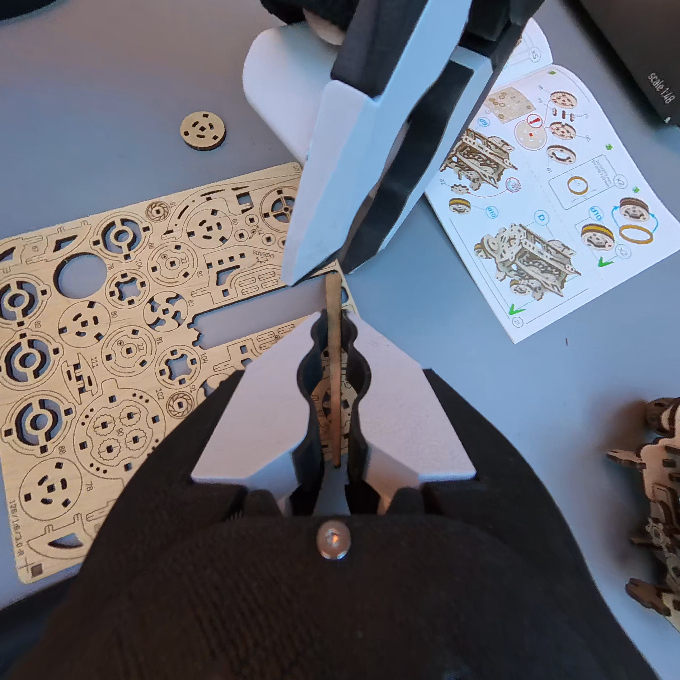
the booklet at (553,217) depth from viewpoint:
7.1 inches
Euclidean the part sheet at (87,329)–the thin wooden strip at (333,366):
5.0 inches
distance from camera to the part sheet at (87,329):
5.8 inches
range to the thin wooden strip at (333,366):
5.7 inches
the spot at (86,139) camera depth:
6.7 inches
